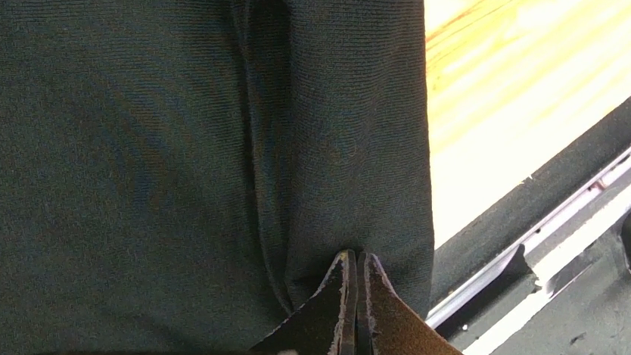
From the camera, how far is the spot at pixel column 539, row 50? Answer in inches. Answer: 6.8 in
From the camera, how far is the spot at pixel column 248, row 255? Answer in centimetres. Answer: 14.8 cm
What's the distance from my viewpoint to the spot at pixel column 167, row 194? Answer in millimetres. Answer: 136 mm
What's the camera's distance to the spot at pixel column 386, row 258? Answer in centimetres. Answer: 15.2 cm
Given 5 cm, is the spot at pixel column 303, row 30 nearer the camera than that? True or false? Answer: false
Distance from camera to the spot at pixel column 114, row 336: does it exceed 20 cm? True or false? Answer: false
